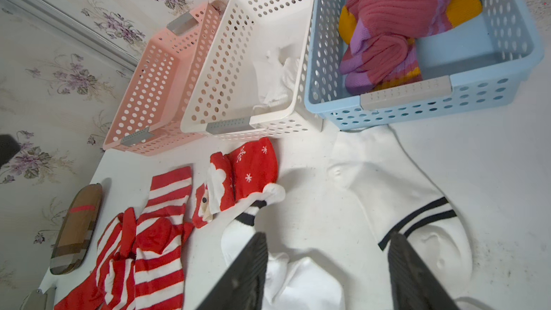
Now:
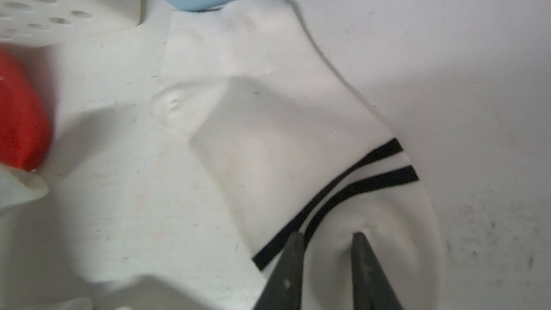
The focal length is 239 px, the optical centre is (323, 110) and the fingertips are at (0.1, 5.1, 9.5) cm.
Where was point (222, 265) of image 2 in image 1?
[350, 249]
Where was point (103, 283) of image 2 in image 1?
[294, 249]
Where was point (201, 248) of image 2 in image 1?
[340, 239]
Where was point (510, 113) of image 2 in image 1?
[499, 195]
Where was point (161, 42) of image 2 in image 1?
[330, 142]
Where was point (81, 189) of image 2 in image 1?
[288, 204]
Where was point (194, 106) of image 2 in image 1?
[347, 173]
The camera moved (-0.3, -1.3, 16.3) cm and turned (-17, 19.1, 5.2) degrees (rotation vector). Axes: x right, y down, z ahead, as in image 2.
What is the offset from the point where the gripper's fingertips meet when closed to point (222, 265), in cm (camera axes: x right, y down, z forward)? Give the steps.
Match in image 1: (350, 249)
Lens distortion: small
Without the rotation = (350, 249) rotated by (17, -19.1, -5.2) degrees = (279, 167)
Disparity in y = 167 - 265 = -98 px
Pixels from centre = 167 - 110 = 57 px
Depth = (focal length · move down - pixels from centre · move ahead) / disparity = (239 · (-1.3) - 57 · 16.3) / (-98) = (-310.7 - 929.1) / (-98) = -1239.8 / (-98) = 12.7 cm
Right of the camera ≈ -5.4 cm
Down from the camera ≈ 7.7 cm
From the fingertips = (right, down, depth) - fingertips = (-5.4, 7.7, 12.7) - (0.1, 5.1, 9.5) = (-5.5, 2.6, 3.2) cm
Would the fingertips close on that exact spot? no
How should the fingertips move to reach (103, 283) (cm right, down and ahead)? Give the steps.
Match in image 1: (294, 249)
Lens distortion: small
Without the rotation = (294, 249) rotated by (17, -19.1, -5.2) degrees = (225, 179)
Disparity in x = 225 - 103 = 122 px
Pixels from centre = 225 - 323 = -98 px
Depth = (focal length · move right - pixels from centre · move ahead) / disparity = (239 · (-0.3) - (-98) · 16.3) / 122 = (-71.7 - (-1597.4)) / 122 = 1525.7 / 122 = 12.5 cm
Right of the camera ≈ -11.6 cm
Down from the camera ≈ 8.5 cm
From the fingertips = (right, down, depth) - fingertips = (-11.6, 8.5, 12.5) - (0.1, 5.1, 9.5) = (-11.7, 3.4, 3.0) cm
Would the fingertips close on that exact spot? no
